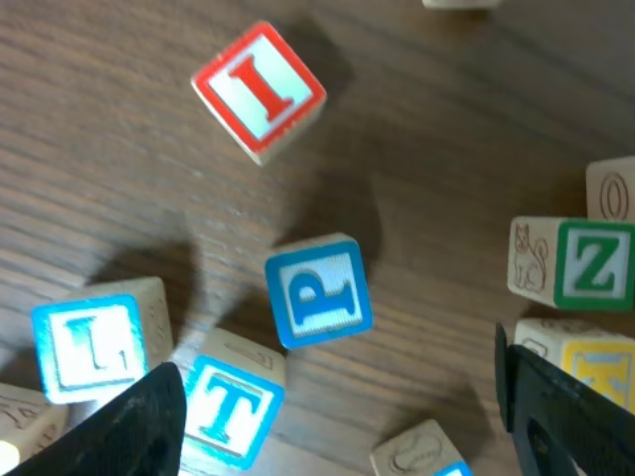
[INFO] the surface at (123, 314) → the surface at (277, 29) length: 110 mm
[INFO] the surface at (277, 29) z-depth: 155 mm
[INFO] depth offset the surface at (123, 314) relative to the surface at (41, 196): -23 mm
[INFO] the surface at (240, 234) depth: 160 mm
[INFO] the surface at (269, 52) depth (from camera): 127 mm
